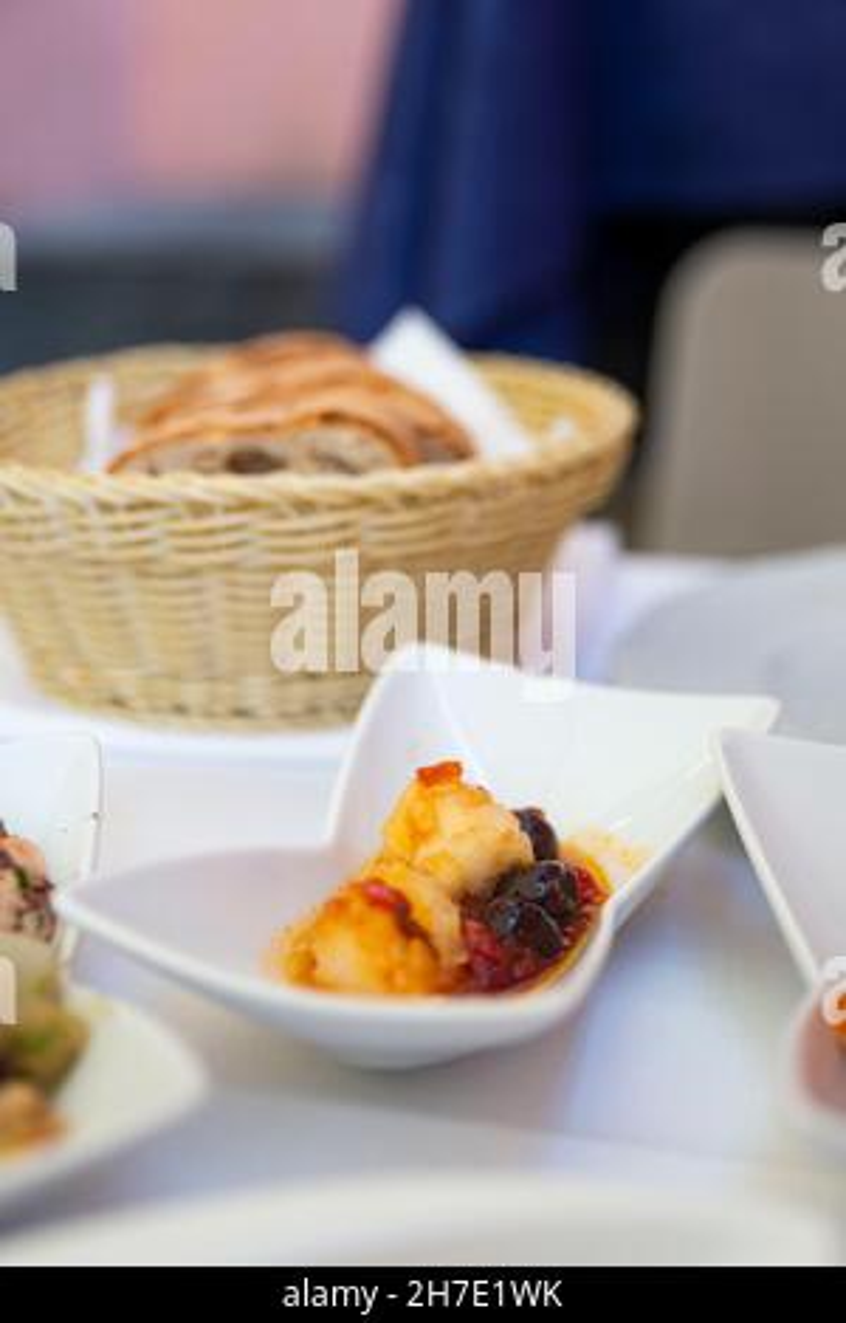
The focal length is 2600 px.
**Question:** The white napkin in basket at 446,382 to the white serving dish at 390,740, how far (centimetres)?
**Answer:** 28.0

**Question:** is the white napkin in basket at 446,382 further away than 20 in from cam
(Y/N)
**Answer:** Y.

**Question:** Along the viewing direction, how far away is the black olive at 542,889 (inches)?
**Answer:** 23.6

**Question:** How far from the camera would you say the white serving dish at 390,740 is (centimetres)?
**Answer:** 68.1

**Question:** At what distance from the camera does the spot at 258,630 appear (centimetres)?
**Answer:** 75.7

